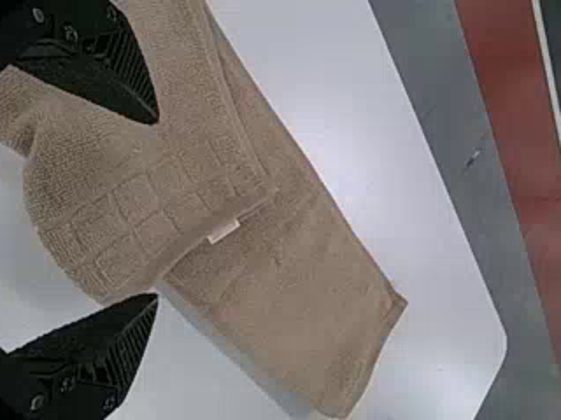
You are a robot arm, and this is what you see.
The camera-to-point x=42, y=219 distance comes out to 22.7 cm.
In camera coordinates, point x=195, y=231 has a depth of 29.8 cm.
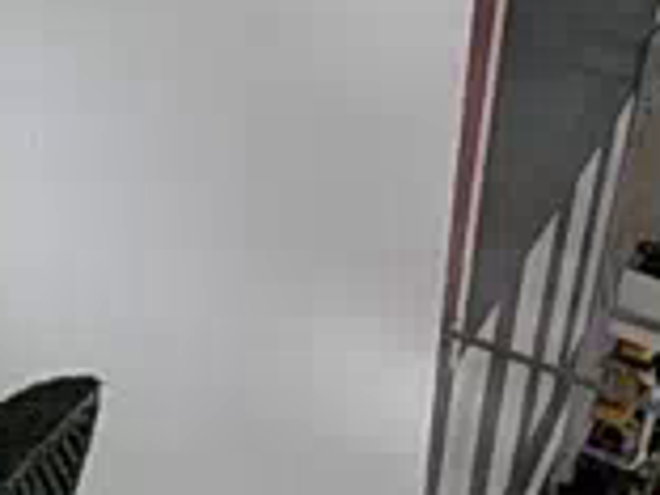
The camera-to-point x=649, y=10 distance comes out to 559.0 cm.
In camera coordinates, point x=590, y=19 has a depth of 426.9 cm.
